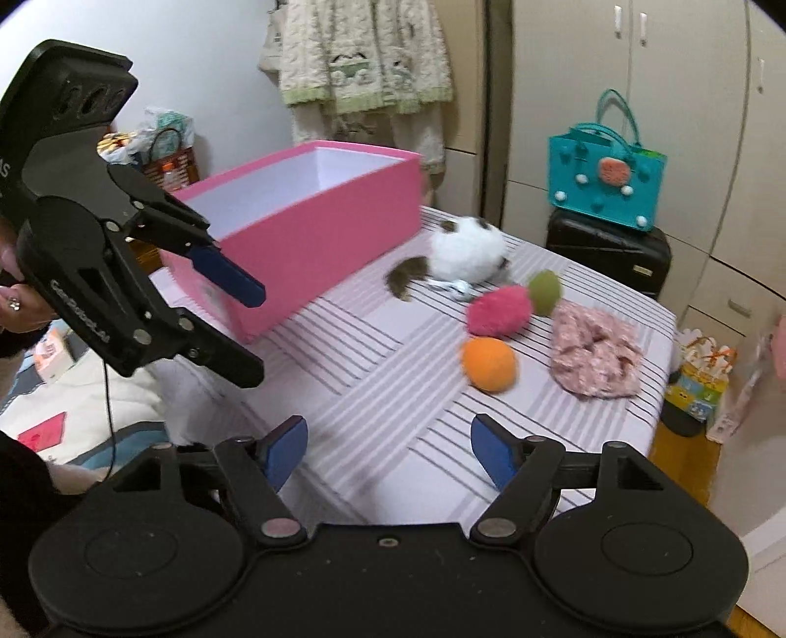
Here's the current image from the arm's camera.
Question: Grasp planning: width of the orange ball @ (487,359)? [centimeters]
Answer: ~4.2 centimeters

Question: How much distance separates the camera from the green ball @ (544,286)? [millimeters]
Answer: ~323 millimeters

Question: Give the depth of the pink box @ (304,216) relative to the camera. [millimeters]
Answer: ~311 millimeters

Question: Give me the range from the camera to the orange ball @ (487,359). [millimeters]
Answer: ~264 millimeters

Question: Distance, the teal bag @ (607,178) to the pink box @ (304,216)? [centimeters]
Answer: ~75.6 centimeters

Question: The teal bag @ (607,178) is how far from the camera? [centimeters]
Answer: ~68.7 centimeters

